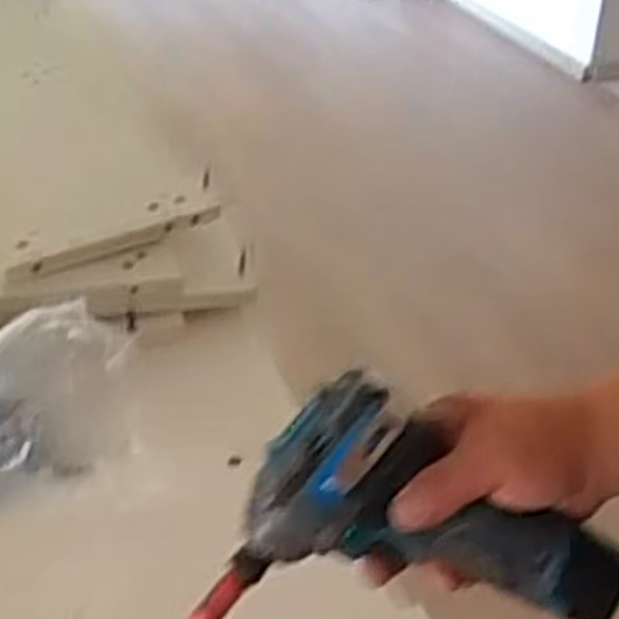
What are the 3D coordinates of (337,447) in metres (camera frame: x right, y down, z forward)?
(0.015, 0.070, 0.525)

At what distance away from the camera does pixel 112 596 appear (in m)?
0.735

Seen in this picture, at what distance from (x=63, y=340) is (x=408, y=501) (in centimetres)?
30.1

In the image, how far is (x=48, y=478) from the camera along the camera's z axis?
799 mm

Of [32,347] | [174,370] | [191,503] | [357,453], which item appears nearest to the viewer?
[357,453]

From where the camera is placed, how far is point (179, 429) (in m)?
0.867

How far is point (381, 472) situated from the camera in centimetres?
53.0

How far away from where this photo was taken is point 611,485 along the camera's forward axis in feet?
1.828

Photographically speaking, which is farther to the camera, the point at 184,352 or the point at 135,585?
the point at 184,352

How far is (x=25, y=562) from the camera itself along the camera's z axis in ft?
2.470

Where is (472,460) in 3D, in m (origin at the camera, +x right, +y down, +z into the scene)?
(0.086, 0.079, 0.535)

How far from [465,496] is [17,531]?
0.388m

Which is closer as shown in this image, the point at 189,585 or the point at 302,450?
the point at 302,450

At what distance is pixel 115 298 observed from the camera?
0.977 meters

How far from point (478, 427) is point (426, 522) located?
0.057m

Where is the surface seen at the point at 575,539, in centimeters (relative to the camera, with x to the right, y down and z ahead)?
(14.5, 12.5, 55.3)

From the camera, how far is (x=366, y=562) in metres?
0.555

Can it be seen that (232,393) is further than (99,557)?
Yes

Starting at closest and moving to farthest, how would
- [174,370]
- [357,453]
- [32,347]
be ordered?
[357,453], [32,347], [174,370]

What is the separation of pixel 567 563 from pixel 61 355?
36.9 cm

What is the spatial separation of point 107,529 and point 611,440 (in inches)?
15.61

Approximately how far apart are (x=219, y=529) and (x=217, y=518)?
0.014m

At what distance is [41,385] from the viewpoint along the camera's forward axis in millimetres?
718
